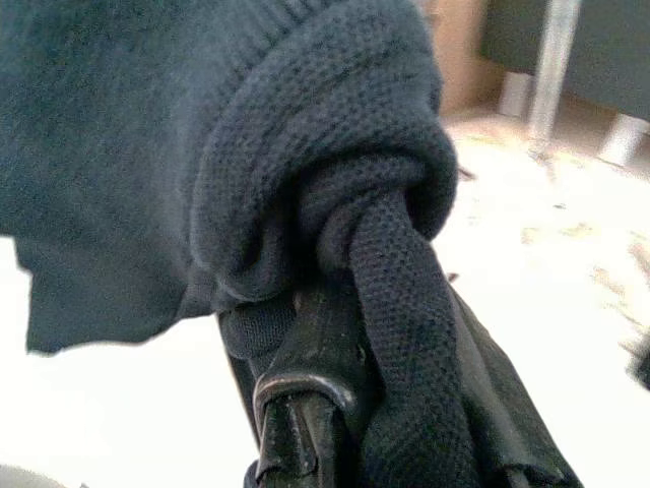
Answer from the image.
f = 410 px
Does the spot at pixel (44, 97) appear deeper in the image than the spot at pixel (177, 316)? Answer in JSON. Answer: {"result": false}
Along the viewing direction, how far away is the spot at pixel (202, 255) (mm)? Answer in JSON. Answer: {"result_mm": 72}
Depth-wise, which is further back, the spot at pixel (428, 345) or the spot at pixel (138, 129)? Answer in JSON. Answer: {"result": "spot at pixel (138, 129)"}
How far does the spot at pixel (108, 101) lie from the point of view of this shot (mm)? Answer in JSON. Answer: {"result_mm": 81}
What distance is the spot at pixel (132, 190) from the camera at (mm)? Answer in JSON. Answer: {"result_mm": 91}
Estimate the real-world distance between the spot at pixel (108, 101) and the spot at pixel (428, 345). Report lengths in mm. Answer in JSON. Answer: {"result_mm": 75}
